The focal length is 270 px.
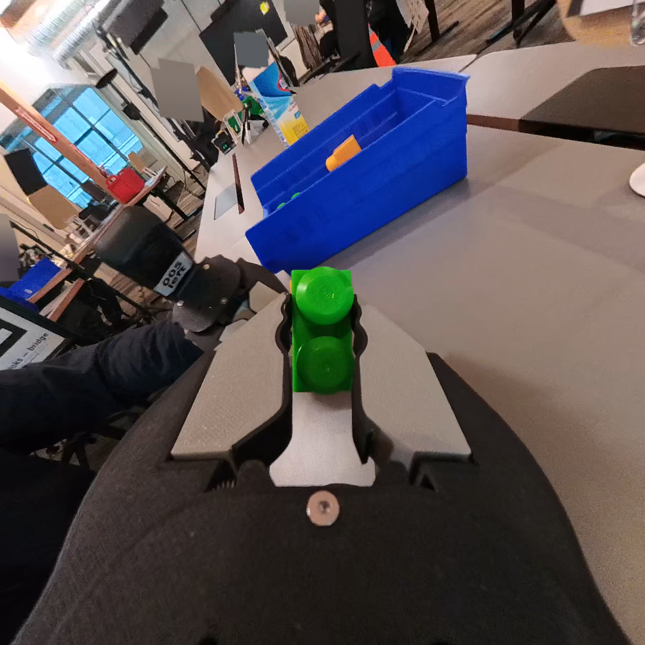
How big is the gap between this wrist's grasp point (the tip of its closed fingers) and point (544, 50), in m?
0.594

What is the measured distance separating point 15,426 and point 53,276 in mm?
2074

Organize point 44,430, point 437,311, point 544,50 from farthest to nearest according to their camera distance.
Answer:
point 544,50 → point 44,430 → point 437,311

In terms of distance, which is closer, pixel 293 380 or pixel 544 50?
pixel 293 380

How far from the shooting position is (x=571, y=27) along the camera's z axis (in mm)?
181

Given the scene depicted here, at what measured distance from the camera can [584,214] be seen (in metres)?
0.231

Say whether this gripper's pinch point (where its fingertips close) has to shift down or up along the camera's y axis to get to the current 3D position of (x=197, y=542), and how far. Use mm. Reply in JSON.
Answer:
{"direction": "down", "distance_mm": 51}

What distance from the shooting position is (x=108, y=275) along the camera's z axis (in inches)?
179.03

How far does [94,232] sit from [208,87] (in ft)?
5.219

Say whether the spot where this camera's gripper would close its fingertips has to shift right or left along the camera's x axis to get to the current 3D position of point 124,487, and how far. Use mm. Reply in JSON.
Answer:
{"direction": "left", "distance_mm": 41}

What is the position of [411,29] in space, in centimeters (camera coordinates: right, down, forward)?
(107.5, -354.1, 327.3)

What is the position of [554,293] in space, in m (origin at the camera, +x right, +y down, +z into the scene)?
(0.177, -0.022, 0.206)

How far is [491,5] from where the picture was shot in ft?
9.516

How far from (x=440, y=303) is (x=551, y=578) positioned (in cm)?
22.9

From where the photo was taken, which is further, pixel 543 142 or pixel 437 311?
pixel 543 142

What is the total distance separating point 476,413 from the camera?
0.073 meters

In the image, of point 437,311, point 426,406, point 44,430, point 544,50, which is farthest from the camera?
point 544,50

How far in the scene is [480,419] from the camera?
7.1 centimetres

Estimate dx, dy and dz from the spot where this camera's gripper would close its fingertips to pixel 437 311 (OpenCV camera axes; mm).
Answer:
(107, 4, 97)

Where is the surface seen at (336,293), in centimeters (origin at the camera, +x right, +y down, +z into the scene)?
(0.6, -1.3, 12.1)

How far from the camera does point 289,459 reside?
9.49 inches

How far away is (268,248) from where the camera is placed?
13.82 inches

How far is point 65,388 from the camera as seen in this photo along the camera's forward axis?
372 mm

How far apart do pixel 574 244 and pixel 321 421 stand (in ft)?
0.846

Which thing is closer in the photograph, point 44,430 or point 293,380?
point 293,380

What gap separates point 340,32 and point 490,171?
2313 millimetres

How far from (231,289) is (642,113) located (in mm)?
423
